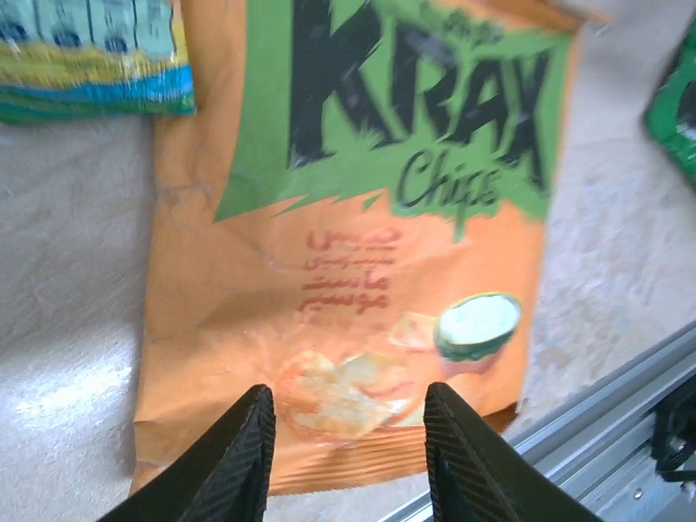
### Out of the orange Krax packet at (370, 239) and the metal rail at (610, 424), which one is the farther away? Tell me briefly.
It's the metal rail.

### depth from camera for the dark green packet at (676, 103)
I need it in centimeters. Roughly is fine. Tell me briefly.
Its depth is about 23 centimeters.

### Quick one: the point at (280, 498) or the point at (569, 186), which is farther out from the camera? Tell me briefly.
The point at (569, 186).

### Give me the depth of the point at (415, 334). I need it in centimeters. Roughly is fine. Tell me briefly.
13 centimeters.

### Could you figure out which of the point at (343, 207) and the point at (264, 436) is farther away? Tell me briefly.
That would be the point at (343, 207).

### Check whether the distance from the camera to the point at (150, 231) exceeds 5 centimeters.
yep

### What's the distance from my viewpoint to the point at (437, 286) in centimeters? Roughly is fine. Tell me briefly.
Looks like 13 centimeters.

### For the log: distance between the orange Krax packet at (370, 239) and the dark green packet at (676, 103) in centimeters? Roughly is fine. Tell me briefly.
I'd say 23 centimeters.

